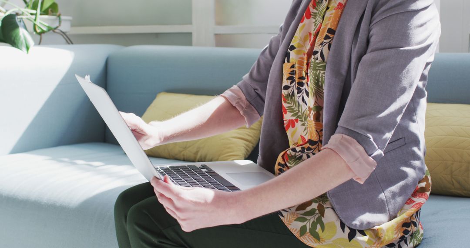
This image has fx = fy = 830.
- Give the depth of the laptop keyboard relative to the camera.
(1) 428 cm
(2) 134 cm
(3) 240 cm
- (2)
- How long is the laptop seen at column 174, row 171, as best you can tell?
(1) 18 cm
(2) 33 cm
- (2)
- What is the depth value of the quilted yellow pillow seen at column 201, row 146?
(1) 197 cm
(2) 289 cm
- (1)
